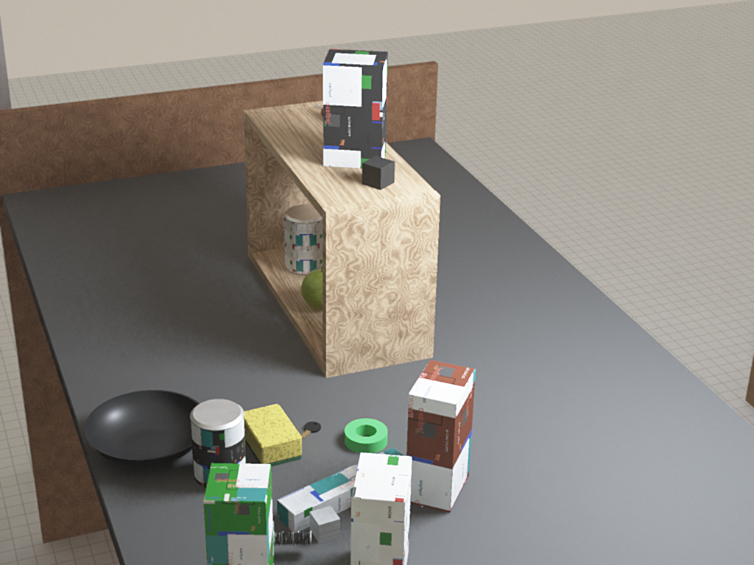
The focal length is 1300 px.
closer to camera (the block @ x=378, y=173 vs the box @ x=440, y=434) ... the box
range to point x=333, y=500 ... 1.8m
depth at the can @ x=216, y=436 ... 1.8m
